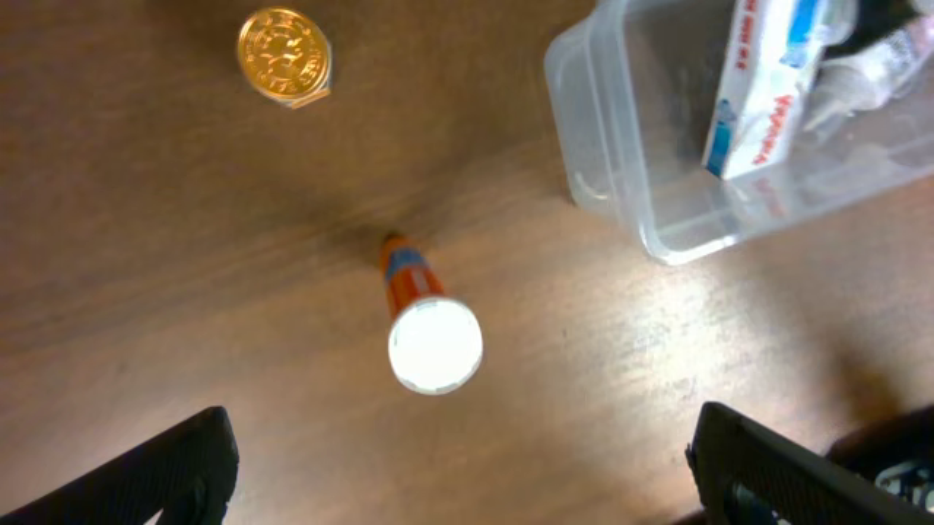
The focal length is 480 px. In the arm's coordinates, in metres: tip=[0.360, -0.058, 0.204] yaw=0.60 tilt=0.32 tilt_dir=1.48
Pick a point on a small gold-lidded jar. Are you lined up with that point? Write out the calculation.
Small gold-lidded jar: pixel (283, 48)
Where the gripper would land: (421, 312)
Offset right in the image ≈ -0.053 m
Offset up in the image ≈ 0.102 m
Image right, in the arm's axes = (cos(yaw), sin(yaw)) = (cos(0.60), sin(0.60)) = (0.825, 0.565)
Image up, in the arm's axes = (-sin(yaw), cos(yaw)) = (-0.565, 0.825)
Move = offset right × image right + offset up × image up = -0.053 × (0.825, 0.565) + 0.102 × (-0.565, 0.825) = (-0.101, 0.054) m
Goal = tip + move = (0.360, -0.058) + (-0.101, 0.054) = (0.259, -0.004) m
Distance to move = √((-0.101)² + 0.054²) = 0.115 m
Lined up (within 0.02 m)? 0.115 ≥ 0.02, so no
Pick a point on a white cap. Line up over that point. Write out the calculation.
White cap: pixel (435, 337)
Where the gripper would land: (421, 312)
Offset right in the image ≈ 0.005 m
Offset up in the image ≈ -0.010 m
Image right, in the arm's axes = (cos(yaw), sin(yaw)) = (cos(0.60), sin(0.60)) = (0.825, 0.565)
Image up, in the arm's axes = (-sin(yaw), cos(yaw)) = (-0.565, 0.825)
Move = offset right × image right + offset up × image up = 0.005 × (0.825, 0.565) + (-0.010) × (-0.565, 0.825) = (0.010, -0.005) m
Goal = tip + move = (0.360, -0.058) + (0.010, -0.005) = (0.370, -0.063) m
Distance to move = √(0.010² + (-0.005)²) = 0.011 m
Lined up before moving (within 0.02 m)? 0.011 < 0.02, so yes
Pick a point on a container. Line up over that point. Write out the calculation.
Container: pixel (644, 88)
Where the gripper would land: (421, 312)
Offset right in the image ≈ 0.163 m
Offset up in the image ≈ 0.102 m
Image right, in the arm's axes = (cos(yaw), sin(yaw)) = (cos(0.60), sin(0.60)) = (0.825, 0.565)
Image up, in the arm's axes = (-sin(yaw), cos(yaw)) = (-0.565, 0.825)
Move = offset right × image right + offset up × image up = 0.163 × (0.825, 0.565) + 0.102 × (-0.565, 0.825) = (0.077, 0.176) m
Goal = tip + move = (0.360, -0.058) + (0.077, 0.176) = (0.437, 0.118) m
Distance to move = √(0.077² + 0.176²) = 0.192 m
Lined up before moving (within 0.02 m)? 0.192 ≥ 0.02, so no
